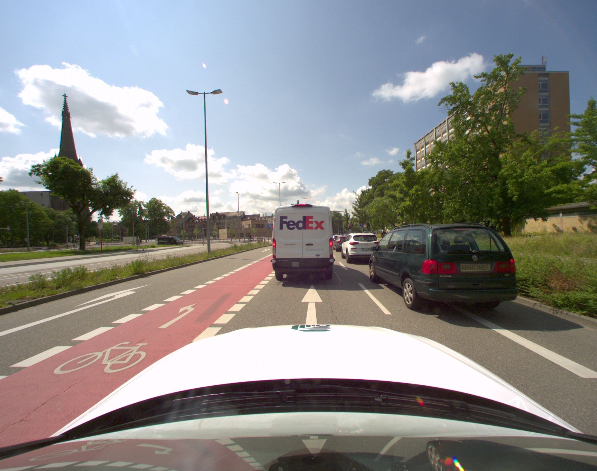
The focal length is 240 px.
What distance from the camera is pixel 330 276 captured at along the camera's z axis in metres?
8.05

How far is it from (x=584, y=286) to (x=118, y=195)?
39781 millimetres

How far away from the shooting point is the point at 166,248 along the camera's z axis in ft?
106

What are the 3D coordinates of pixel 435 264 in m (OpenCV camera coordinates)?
(2.56, 0.54, 4.29)

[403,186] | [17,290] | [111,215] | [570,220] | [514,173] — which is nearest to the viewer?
[17,290]

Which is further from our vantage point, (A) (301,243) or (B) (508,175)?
(B) (508,175)

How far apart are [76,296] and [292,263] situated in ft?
18.8

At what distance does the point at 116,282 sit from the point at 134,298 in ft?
8.72

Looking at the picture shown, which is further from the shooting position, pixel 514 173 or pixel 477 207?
pixel 477 207

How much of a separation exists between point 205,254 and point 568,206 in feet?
119

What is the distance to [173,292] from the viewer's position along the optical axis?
261 inches

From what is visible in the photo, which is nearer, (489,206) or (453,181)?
(489,206)

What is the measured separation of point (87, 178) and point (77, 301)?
31.6 m

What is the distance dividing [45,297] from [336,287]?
23.6 ft

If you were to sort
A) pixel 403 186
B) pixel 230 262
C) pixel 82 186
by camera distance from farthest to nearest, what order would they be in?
pixel 82 186 > pixel 230 262 > pixel 403 186

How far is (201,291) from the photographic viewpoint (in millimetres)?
6663

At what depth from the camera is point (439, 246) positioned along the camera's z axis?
4.71 meters

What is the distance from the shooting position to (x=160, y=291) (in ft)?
22.2

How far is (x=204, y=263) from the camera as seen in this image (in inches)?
535

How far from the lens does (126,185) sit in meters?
32.3

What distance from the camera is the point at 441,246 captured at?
476cm

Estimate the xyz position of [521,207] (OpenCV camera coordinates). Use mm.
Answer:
(17655, -2191, 18012)

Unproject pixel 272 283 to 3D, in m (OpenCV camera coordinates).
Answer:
(-0.83, 1.54, 7.73)
